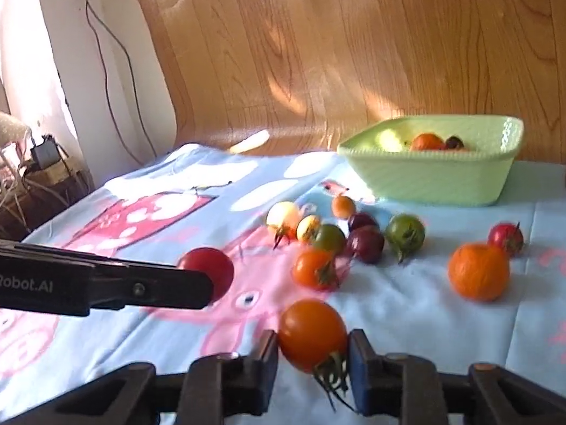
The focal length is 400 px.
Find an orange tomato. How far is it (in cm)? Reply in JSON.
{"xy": [312, 332], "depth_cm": 13.5}
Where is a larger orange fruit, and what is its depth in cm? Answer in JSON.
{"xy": [480, 271], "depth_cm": 21.3}
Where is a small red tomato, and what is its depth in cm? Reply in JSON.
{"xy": [507, 235], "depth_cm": 24.7}
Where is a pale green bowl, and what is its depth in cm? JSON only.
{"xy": [470, 179], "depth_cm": 31.6}
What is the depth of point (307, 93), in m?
0.583
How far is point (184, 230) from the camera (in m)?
0.415
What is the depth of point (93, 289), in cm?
13.1
